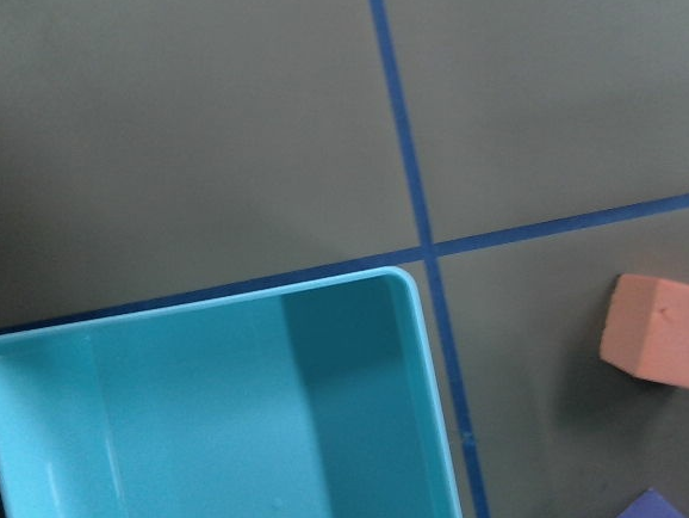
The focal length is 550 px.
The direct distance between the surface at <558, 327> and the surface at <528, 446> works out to 88 mm.
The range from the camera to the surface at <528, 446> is 395 mm.
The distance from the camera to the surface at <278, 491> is 405 mm.
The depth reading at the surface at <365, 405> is 399 mm.
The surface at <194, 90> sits 397 mm from the camera.
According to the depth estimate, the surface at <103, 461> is 406 mm from the camera.
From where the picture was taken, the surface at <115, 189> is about 403 mm away.
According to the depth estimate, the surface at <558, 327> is 390 mm from the camera.
